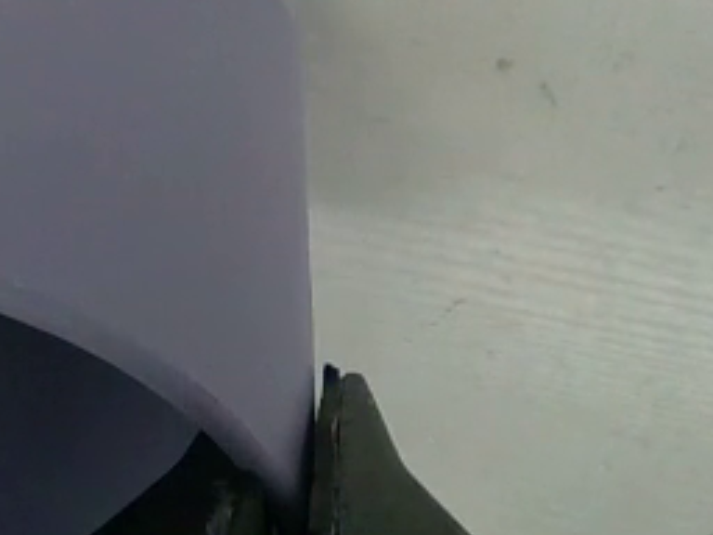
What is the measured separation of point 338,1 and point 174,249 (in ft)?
0.453

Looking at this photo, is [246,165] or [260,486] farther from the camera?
[246,165]

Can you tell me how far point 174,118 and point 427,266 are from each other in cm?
12.4

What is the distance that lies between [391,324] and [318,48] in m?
0.069

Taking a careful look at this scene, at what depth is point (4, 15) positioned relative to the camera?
0.162m

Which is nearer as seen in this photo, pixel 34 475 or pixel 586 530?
pixel 34 475

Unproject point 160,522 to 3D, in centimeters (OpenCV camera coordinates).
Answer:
(-1.8, 2.3, 10.0)

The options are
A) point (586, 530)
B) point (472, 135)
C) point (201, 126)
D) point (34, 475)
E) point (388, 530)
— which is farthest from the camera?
point (586, 530)

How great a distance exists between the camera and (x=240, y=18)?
7.97 inches

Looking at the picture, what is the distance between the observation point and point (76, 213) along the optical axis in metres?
0.116

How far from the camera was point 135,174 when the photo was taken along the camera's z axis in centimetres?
12.9

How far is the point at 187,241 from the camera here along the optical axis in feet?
0.407

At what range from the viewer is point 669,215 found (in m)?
0.254

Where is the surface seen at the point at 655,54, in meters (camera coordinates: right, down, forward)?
(0.067, -0.048, 0.243)

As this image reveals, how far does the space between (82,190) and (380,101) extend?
13.9 cm

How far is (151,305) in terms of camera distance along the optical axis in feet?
0.361

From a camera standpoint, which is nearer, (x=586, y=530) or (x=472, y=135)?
(x=472, y=135)

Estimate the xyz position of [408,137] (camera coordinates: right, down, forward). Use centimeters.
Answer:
(1.2, -3.0, 25.3)

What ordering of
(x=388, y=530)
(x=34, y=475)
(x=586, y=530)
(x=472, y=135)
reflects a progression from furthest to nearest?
(x=586, y=530)
(x=472, y=135)
(x=34, y=475)
(x=388, y=530)

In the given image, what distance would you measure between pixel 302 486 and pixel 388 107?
149mm

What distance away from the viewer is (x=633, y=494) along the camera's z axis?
0.909 ft

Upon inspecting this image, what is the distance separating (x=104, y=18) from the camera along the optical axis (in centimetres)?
16.8
